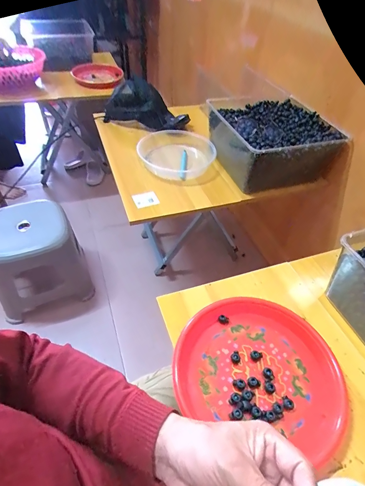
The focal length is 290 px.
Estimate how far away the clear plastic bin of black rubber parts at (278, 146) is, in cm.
85.3
